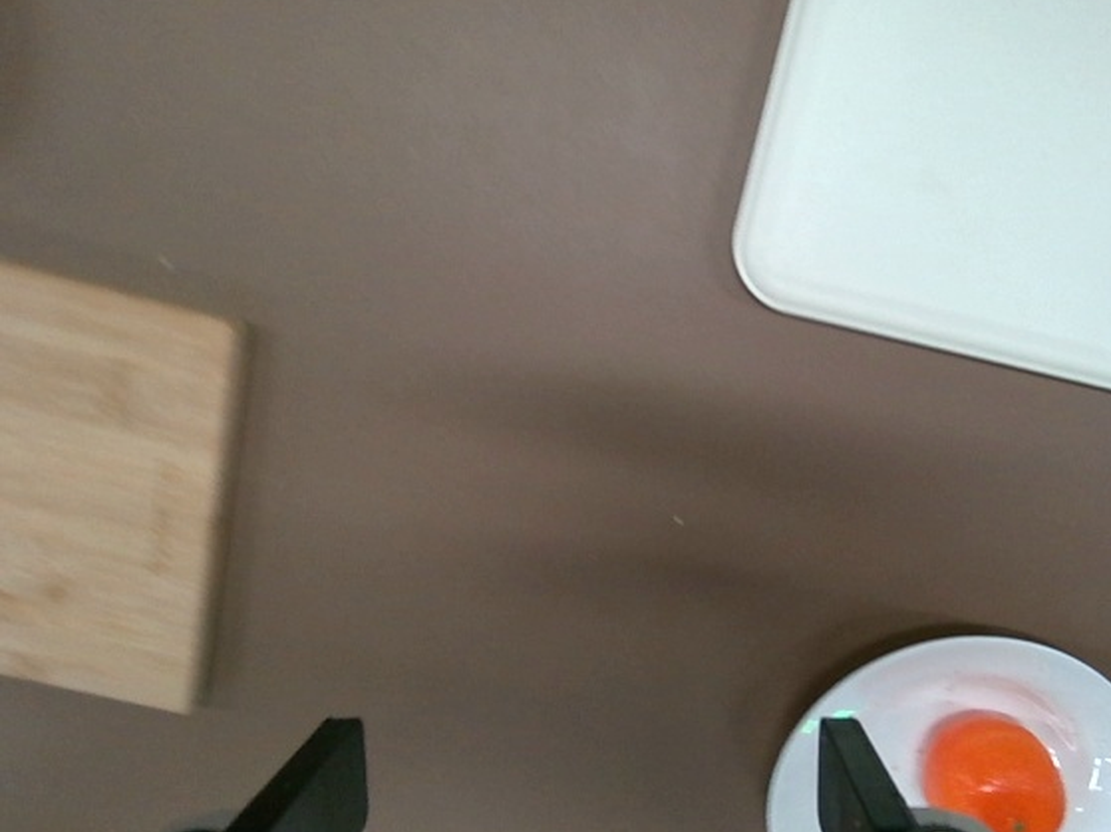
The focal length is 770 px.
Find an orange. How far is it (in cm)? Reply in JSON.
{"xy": [990, 771], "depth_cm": 43.3}
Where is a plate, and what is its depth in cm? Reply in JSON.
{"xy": [921, 684], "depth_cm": 44.9}
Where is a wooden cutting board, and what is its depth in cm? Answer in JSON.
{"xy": [116, 384], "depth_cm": 40.9}
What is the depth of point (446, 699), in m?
0.465
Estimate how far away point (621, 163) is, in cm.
39.4
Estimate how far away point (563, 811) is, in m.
0.482
